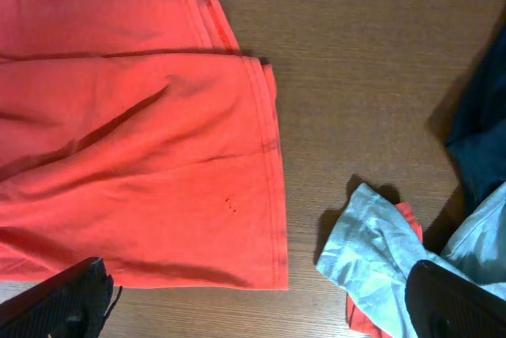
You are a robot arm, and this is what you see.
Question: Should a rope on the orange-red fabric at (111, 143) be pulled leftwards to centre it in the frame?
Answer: no

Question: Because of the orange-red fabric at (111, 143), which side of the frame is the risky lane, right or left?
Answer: left

